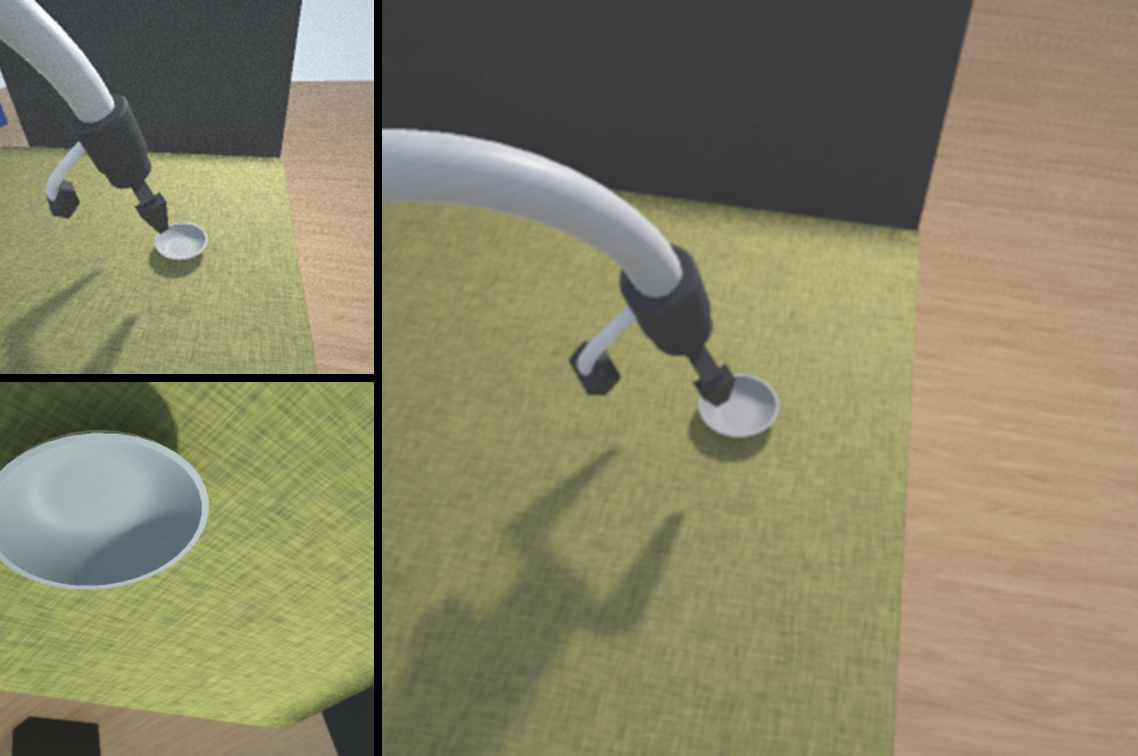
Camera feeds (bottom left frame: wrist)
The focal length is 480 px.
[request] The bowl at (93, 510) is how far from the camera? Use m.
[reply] About 0.215 meters.
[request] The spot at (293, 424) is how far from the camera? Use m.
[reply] About 0.203 meters.
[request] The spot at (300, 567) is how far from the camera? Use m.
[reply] About 0.295 meters.
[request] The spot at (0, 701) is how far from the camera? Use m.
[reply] About 1.757 meters.
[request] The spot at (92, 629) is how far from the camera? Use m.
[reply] About 0.305 meters.
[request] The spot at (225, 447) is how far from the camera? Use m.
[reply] About 0.206 meters.
